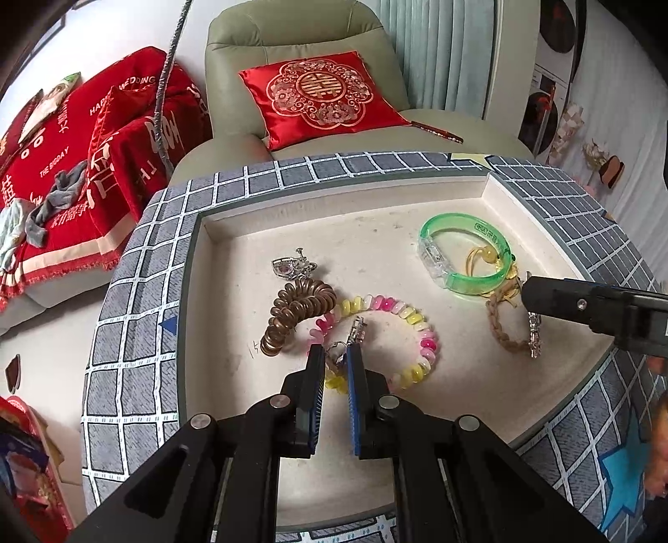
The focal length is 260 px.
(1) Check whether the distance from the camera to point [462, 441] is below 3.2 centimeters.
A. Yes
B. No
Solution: B
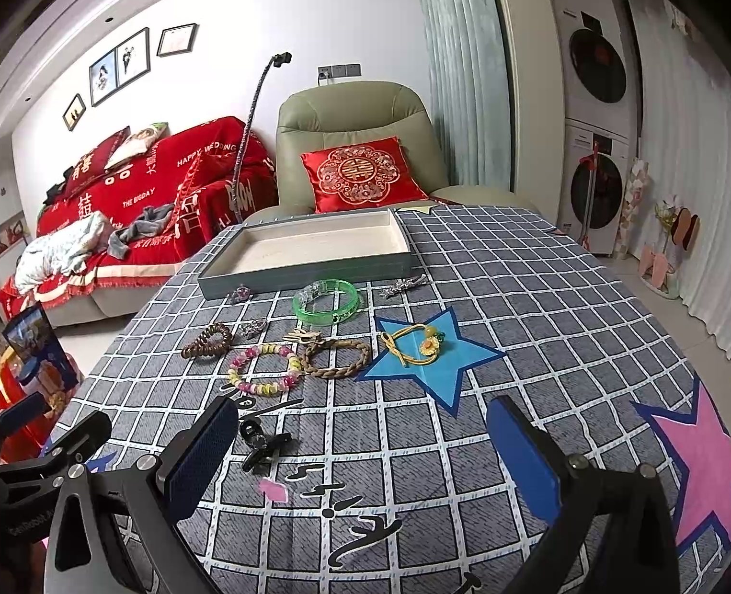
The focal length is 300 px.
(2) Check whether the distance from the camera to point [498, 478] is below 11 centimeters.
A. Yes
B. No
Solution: B
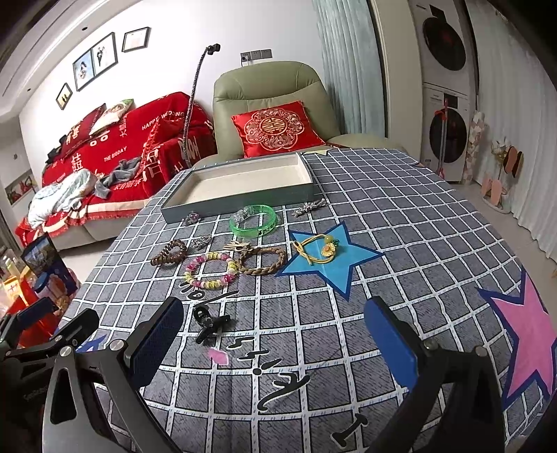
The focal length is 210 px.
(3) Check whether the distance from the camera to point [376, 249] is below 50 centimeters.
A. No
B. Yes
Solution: B
